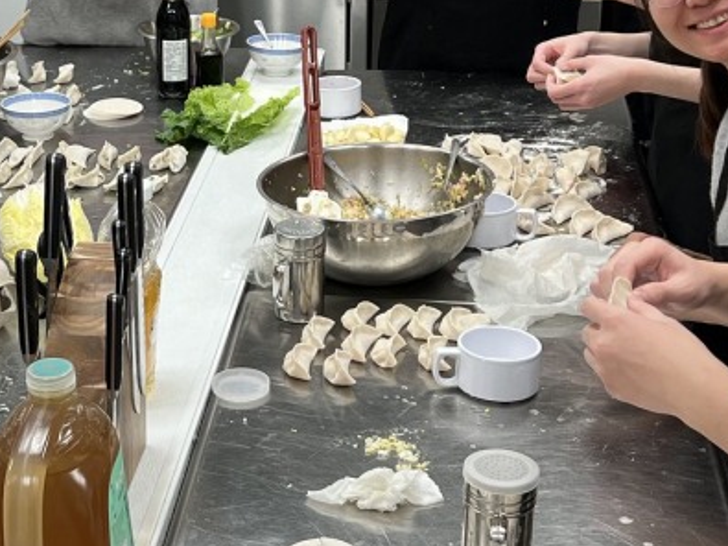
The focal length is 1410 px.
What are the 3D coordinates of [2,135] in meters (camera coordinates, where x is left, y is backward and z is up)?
(0.76, -2.91, 0.29)

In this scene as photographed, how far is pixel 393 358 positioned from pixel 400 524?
384 millimetres

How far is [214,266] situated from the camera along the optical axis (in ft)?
7.44

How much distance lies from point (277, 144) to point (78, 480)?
5.56ft

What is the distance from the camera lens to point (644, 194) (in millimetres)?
2649

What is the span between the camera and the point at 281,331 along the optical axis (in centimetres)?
209

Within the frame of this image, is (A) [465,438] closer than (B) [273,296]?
Yes

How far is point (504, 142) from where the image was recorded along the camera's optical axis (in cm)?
286

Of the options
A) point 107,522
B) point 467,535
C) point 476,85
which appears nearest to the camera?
point 107,522

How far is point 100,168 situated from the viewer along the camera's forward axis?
8.73 feet

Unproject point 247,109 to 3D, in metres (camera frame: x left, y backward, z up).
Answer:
(0.24, -2.89, 0.34)

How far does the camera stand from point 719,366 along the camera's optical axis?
1.39 meters

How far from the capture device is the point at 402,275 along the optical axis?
7.19ft

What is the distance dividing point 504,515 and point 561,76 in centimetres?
133

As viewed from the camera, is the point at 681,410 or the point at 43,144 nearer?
the point at 681,410

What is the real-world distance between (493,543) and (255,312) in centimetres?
76

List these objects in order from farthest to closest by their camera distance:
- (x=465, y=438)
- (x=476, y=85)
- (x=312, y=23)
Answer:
(x=312, y=23) > (x=476, y=85) > (x=465, y=438)

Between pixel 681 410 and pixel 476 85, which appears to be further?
pixel 476 85

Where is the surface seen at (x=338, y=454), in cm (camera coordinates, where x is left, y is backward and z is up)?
(3, -176, -22)

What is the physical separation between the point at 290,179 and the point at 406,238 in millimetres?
367

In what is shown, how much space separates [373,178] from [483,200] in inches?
11.3

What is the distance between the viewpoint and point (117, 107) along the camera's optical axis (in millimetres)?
3015

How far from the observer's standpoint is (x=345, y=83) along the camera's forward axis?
10.1 feet
